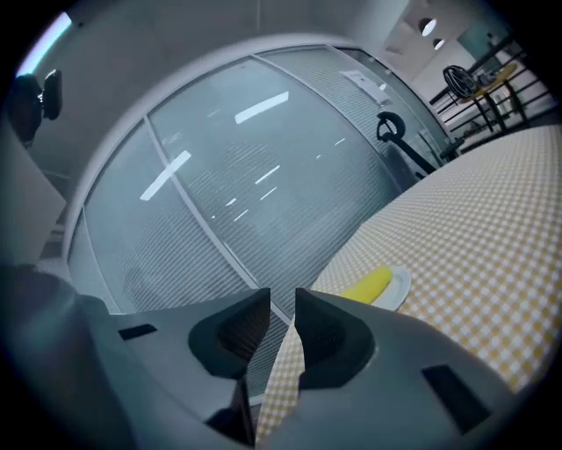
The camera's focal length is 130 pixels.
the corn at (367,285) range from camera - 24.2 centimetres.
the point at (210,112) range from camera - 64.3 centimetres.
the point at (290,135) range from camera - 66.8 centimetres.
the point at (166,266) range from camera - 57.9 centimetres.
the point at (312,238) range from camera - 64.5 centimetres.
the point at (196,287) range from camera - 58.7 centimetres.
